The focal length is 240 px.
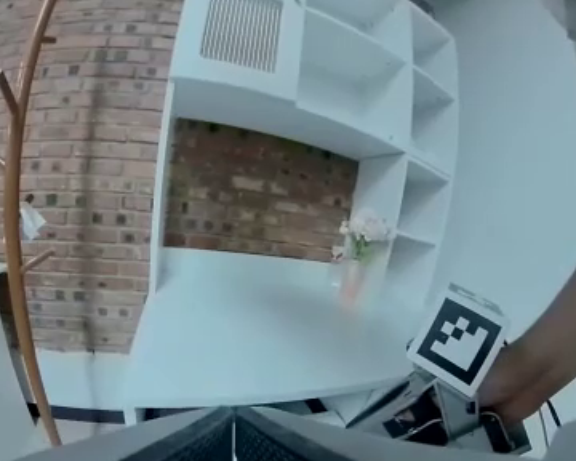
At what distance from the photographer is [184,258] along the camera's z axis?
2.430 ft

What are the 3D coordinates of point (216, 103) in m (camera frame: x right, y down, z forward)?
(-0.172, -0.345, 0.619)

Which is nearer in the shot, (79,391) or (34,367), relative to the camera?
(34,367)

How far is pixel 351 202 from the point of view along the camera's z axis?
1.10m

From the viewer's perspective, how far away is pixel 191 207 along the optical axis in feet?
2.65

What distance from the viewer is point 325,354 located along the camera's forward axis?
0.39m

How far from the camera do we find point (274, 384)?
271 millimetres

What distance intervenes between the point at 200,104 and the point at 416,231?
35.98 inches

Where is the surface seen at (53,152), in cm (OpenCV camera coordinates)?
(-74.4, -31.5, 58.9)

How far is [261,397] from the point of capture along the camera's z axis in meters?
0.25

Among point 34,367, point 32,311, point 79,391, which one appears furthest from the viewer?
point 79,391

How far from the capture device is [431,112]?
3.246 feet

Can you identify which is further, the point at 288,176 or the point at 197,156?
the point at 288,176

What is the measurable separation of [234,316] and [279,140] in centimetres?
69.2

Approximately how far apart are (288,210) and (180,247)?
43.6cm

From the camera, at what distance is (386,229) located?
0.74m

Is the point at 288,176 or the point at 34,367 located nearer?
the point at 34,367

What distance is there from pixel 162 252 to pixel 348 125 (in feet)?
2.17

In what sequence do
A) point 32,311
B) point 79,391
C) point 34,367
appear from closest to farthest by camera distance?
point 34,367, point 32,311, point 79,391

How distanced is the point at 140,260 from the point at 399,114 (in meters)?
1.01

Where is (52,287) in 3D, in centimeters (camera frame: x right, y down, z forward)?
(-83.5, 15.8, 59.8)

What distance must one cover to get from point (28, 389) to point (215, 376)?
43.59 inches

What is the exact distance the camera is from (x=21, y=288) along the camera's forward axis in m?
0.30
